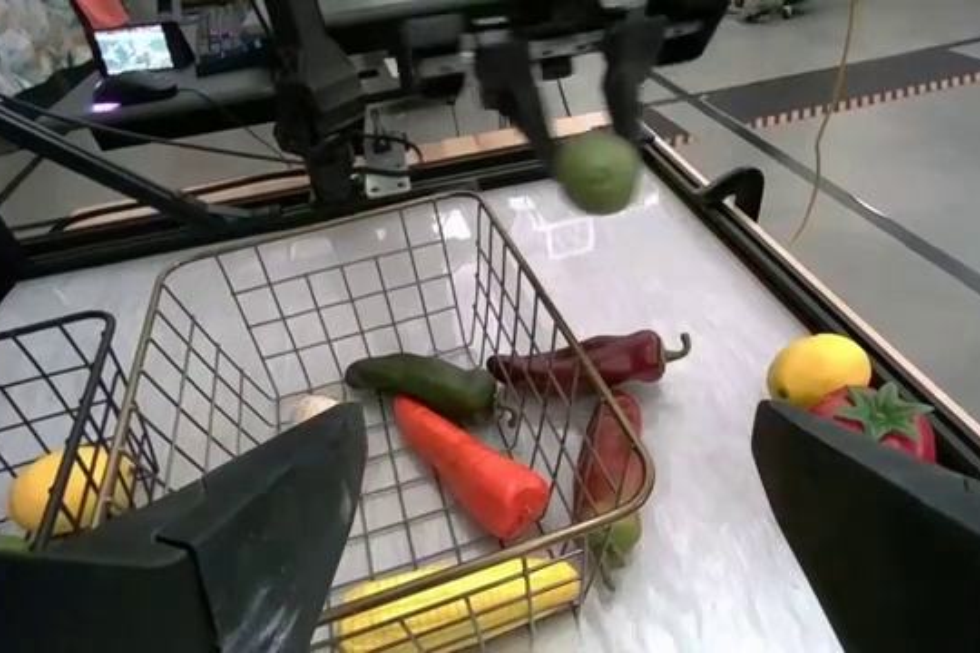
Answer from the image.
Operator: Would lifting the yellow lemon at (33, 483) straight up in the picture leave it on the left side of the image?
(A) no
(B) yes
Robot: B
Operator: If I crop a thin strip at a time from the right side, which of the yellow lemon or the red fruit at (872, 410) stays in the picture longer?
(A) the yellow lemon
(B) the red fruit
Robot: A
